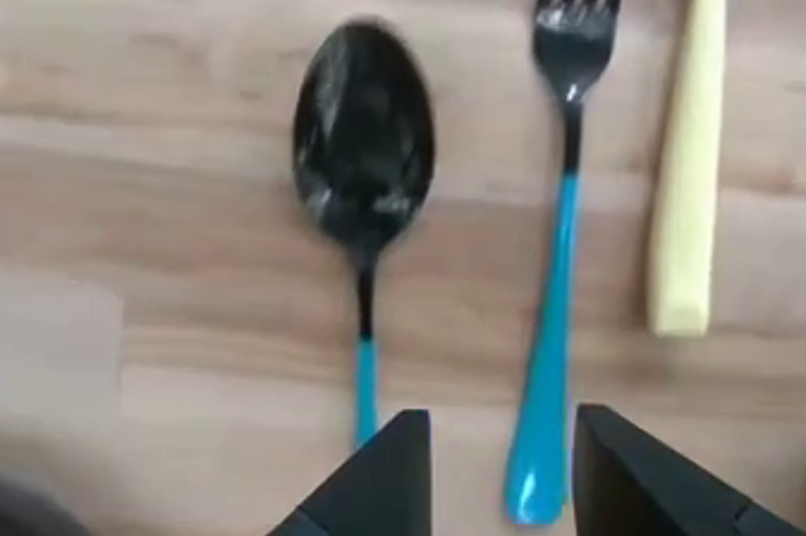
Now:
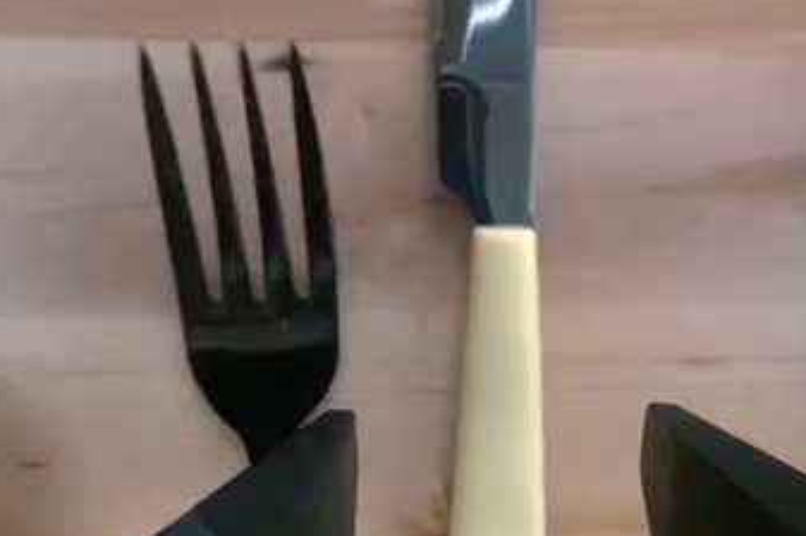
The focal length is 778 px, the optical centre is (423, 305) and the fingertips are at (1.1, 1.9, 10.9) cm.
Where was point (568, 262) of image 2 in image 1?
[736, 19]
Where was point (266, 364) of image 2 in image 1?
[576, 47]
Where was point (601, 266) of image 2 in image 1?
[753, 25]
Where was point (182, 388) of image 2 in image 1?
[526, 58]
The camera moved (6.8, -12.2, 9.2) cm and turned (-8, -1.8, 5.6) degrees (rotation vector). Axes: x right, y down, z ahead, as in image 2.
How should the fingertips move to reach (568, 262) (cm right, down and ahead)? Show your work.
Match in image 1: (736, 19)
Lens distortion: small
Corrected for the turn = (736, 19) rotated by (8, 1.8, -5.6) degrees = (750, -151)
Shift in y = -151 − 262 = -413 px
Pixels from centre = -151 − 305 = -456 px
Depth = (focal length × move down − pixels from centre × move ahead) / shift = (778 × (-12.2) − (-456) × 9.2) / (-413) = (-9491.6 − (-4195.2)) / (-413) = -5296.4 / (-413) = 12.8 cm
Right of the camera = (x − centre x) × depth / focal length = (568 − 423) × 12.8 / 778 = 2.4 cm
Down from the camera = (y − centre y) × depth / focal length = (262 − 305) × 12.8 / 778 = -0.7 cm
Offset = (right, down, depth) − fingertips = (2.4, -0.7, 12.8) − (1.1, 1.9, 10.9) = (1.3, -2.6, 1.9) cm
Between the fingers? no
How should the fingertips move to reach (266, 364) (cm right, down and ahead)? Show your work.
Match in image 1: (576, 47)
Lens distortion: small
Corrected for the turn = (576, 47) rotated by (8, 1.8, -5.6) degrees = (578, -99)
Shift in y = -99 − 364 = -463 px
Pixels from centre = -99 − 305 = -404 px
Depth = (focal length × move down − pixels from centre × move ahead) / shift = (778 × (-12.2) − (-404) × 9.2) / (-463) = (-9491.6 − (-3716.8)) / (-463) = -5774.8 / (-463) = 12.5 cm
Right of the camera = (x − centre x) × depth / focal length = (266 − 423) × 12.5 / 778 = -2.5 cm
Down from the camera = (y − centre y) × depth / focal length = (364 − 305) × 12.5 / 778 = 0.9 cm
Offset = (right, down, depth) − fingertips = (-2.5, 0.9, 12.5) − (1.1, 1.9, 10.9) = (-3.6, -1.0, 1.6) cm
Between the fingers? no
